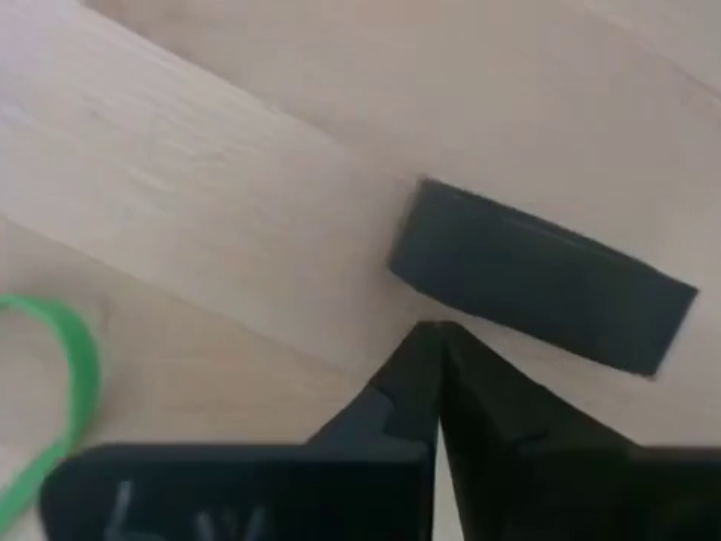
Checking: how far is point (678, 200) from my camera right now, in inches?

It's 4.2 inches away.

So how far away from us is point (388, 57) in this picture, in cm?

It's roughly 10.1 centimeters from the lens.

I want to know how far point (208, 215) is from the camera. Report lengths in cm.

The depth is 10.6 centimeters.

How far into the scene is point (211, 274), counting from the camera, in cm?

About 10.7 centimeters from the camera.

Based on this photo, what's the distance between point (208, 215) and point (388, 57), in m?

That's roughly 0.050 meters.

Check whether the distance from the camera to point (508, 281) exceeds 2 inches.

yes

